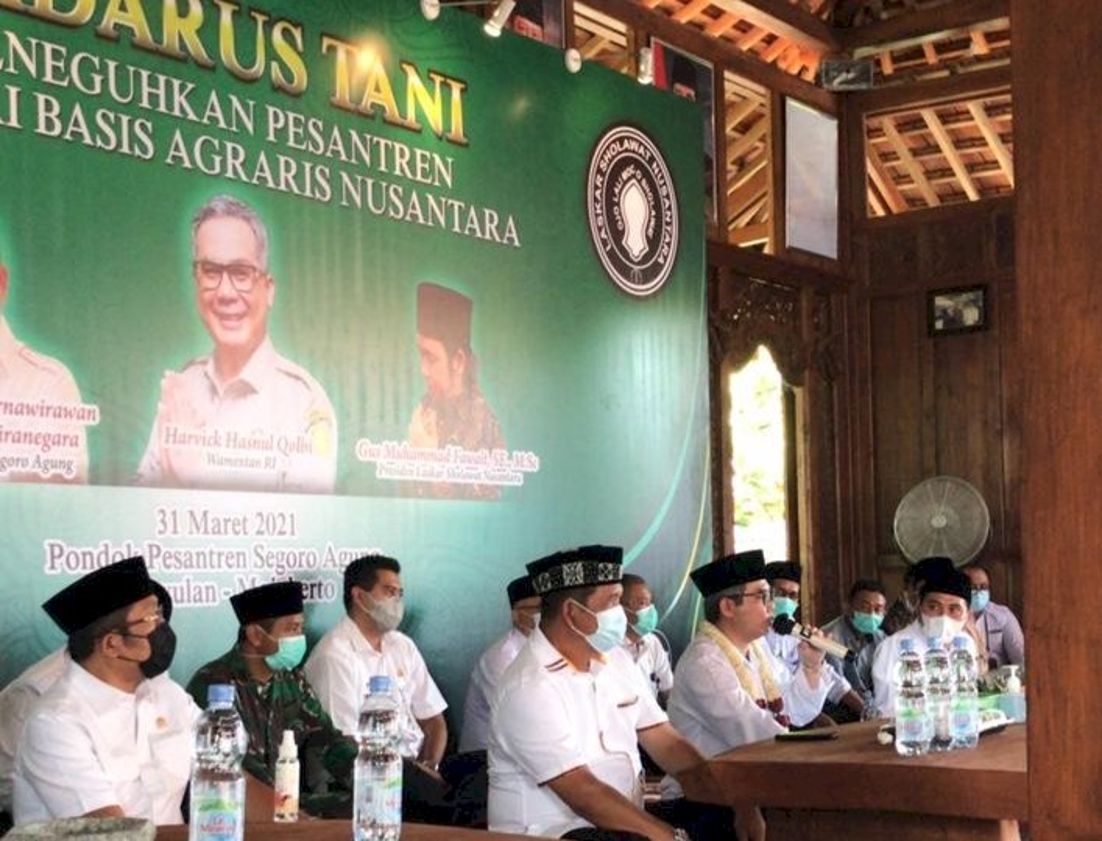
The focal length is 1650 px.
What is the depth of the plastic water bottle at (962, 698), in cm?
456.2
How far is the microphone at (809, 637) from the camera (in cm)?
569.5
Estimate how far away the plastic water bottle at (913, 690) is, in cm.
439.8
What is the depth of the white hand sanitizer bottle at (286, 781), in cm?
427.3
